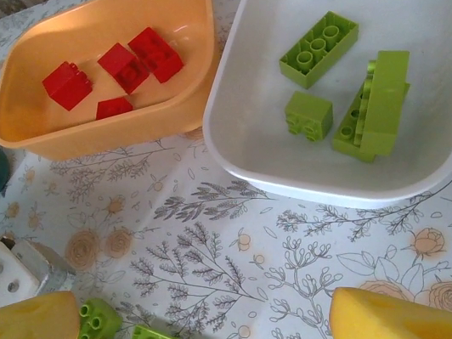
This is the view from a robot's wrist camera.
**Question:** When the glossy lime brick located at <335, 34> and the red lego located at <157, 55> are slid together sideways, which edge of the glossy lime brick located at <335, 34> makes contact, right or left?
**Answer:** Left.

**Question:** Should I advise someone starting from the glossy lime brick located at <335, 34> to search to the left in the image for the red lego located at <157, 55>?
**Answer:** Yes.

